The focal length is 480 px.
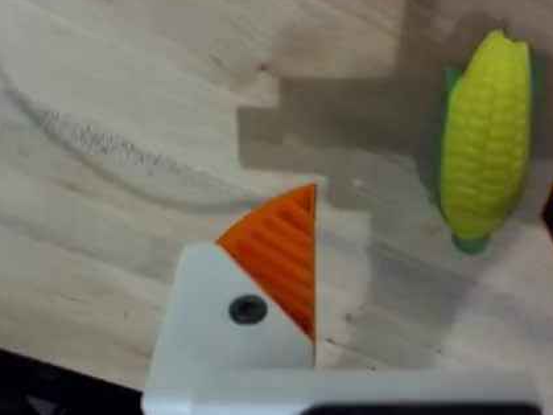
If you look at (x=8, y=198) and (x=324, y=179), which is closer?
(x=324, y=179)

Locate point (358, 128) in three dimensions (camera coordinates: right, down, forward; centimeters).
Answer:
(3.7, -3.5, 21.3)

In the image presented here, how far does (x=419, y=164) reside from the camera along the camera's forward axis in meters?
0.217

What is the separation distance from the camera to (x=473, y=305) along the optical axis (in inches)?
10.00

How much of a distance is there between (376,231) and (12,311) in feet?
0.762

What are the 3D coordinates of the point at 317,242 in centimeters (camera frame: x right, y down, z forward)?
(2.1, 1.8, 24.8)

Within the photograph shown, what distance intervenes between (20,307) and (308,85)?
22.9 cm

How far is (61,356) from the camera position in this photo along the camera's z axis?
32.8 centimetres

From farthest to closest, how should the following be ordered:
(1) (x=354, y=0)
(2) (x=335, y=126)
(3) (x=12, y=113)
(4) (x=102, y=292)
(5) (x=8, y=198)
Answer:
(4) (x=102, y=292), (5) (x=8, y=198), (3) (x=12, y=113), (2) (x=335, y=126), (1) (x=354, y=0)

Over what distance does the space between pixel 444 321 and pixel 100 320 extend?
20.5 centimetres

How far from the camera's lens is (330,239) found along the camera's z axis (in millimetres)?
246

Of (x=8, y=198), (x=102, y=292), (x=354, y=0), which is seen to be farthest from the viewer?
(x=102, y=292)

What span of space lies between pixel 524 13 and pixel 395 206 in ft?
0.321

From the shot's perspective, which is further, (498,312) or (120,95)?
(498,312)

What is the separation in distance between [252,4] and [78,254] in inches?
6.67

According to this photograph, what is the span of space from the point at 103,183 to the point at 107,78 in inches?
2.15

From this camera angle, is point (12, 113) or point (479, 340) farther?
point (479, 340)

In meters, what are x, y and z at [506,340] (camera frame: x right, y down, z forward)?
(0.130, 0.075, 0.263)

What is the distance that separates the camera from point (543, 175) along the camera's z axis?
0.687 feet

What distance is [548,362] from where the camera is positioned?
268mm

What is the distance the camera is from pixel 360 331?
276mm

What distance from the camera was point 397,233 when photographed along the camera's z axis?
23.8cm

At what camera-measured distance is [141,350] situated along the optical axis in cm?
31.4
